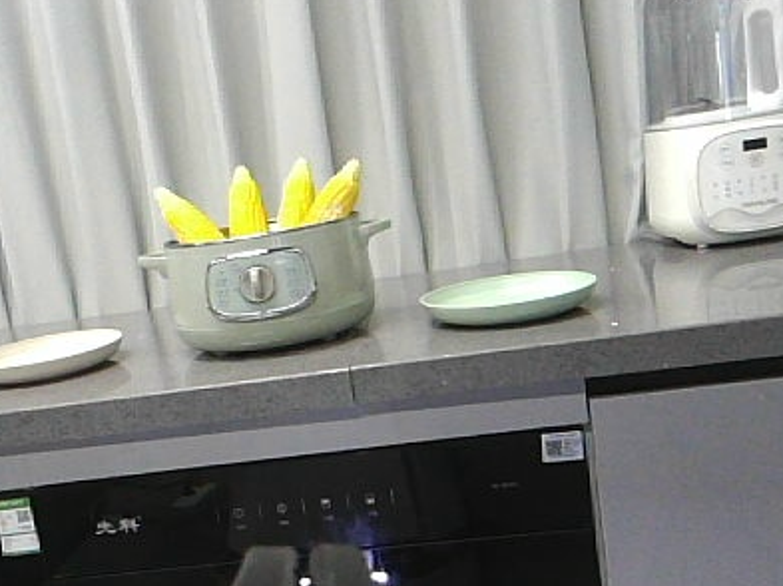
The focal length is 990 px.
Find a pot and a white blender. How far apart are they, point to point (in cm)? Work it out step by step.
Pot: at (279, 288), depth: about 107.8 cm
White blender: at (732, 168), depth: about 131.5 cm
Gap across the image: about 61.4 cm
Depth gap = 131.5 - 107.8 = 23.7 cm
Distance = sqrt(gap across the image^2 + depth gap^2) = sqrt(61.4^2 + 23.7^2) = 65.8 cm
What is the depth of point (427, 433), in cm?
101.6
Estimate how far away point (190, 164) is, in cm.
163.0
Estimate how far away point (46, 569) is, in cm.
110.5
